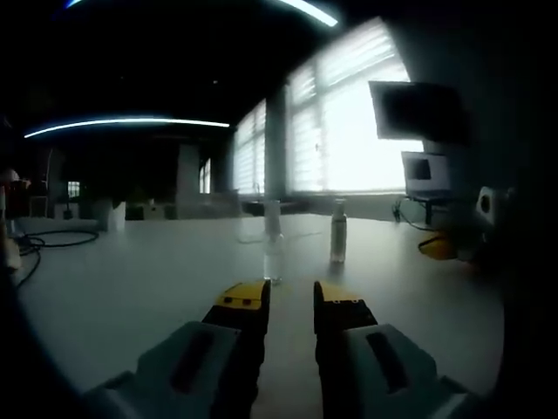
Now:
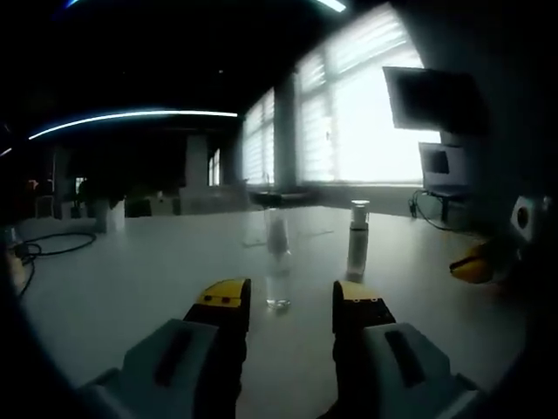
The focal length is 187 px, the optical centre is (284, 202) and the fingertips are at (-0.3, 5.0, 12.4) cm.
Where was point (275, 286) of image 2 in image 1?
[271, 265]
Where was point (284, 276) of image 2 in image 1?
[278, 256]
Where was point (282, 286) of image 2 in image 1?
[277, 264]
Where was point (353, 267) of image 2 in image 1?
[335, 255]
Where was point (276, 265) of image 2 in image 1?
[271, 245]
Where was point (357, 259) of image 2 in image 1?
[337, 247]
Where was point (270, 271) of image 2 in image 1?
[266, 251]
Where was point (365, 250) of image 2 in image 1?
[345, 239]
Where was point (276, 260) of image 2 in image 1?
[272, 241]
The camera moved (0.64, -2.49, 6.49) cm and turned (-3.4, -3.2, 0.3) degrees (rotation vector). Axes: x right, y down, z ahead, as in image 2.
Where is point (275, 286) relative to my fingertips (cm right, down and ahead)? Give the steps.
Same point in image 1: (271, 265)
Lens distortion: too large to triangulate
Estimated depth: about 20.9 cm
Right of the camera: about -1.1 cm
Down from the camera: about 10.1 cm
Offset = (right, down, depth) - fingertips = (-1.1, 10.1, 20.9) - (-0.3, 5.0, 12.4) = (-0.8, 5.1, 8.5) cm
Would the fingertips close on that exact spot? no
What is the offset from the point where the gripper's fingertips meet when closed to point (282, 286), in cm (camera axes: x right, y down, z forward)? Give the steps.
Same point in image 1: (277, 264)
Lens distortion: too large to triangulate
Estimated depth: about 20.9 cm
Right of the camera: about -0.2 cm
Down from the camera: about 10.1 cm
Offset = (right, down, depth) - fingertips = (-0.2, 10.1, 20.9) - (-0.3, 5.0, 12.4) = (0.1, 5.1, 8.5) cm
Would the fingertips close on that exact spot? no
